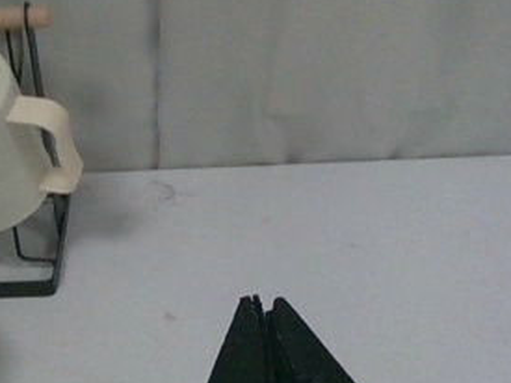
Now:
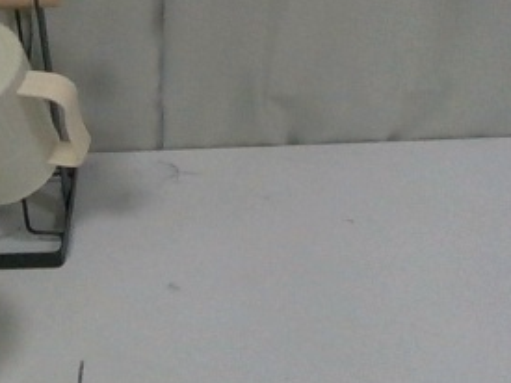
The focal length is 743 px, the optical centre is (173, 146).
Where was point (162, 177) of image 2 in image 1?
[158, 199]
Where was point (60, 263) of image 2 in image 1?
[52, 291]
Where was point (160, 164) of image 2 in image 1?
[156, 185]
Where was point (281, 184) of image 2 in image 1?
[280, 206]
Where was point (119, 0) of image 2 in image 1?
[113, 18]
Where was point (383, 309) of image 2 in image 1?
[388, 340]
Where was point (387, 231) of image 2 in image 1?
[390, 256]
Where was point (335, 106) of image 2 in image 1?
[335, 125]
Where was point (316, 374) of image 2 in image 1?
out of view
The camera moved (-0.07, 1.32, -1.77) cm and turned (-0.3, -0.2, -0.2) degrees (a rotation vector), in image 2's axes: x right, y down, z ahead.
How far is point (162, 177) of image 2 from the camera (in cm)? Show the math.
Match in image 1: (158, 199)
Lens distortion: small
Corrected for the turn = (158, 199) rotated by (0.3, 0.2, 0.2) degrees = (160, 195)
Parallax in y = 195 - 177 = 18 px
Pixels from centre = 195 - 146 = 49 px
Depth = (focal length * move down - pixels from centre * move ahead) / parallax = (743 * 1.32 - 49 * (-1.77)) / 18 = (980.76 - (-86.73)) / 18 = 1067.49 / 18 = 59.3 cm
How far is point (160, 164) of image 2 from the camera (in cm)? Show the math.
Match in image 1: (156, 185)
Lens distortion: small
Corrected for the turn = (156, 185) rotated by (0.3, 0.2, 0.2) degrees = (158, 181)
Parallax in y = 181 - 164 = 17 px
Pixels from centre = 181 - 146 = 35 px
Depth = (focal length * move down - pixels from centre * move ahead) / parallax = (743 * 1.32 - 35 * (-1.77)) / 17 = (980.76 - (-61.95)) / 17 = 1042.71 / 17 = 61.3 cm
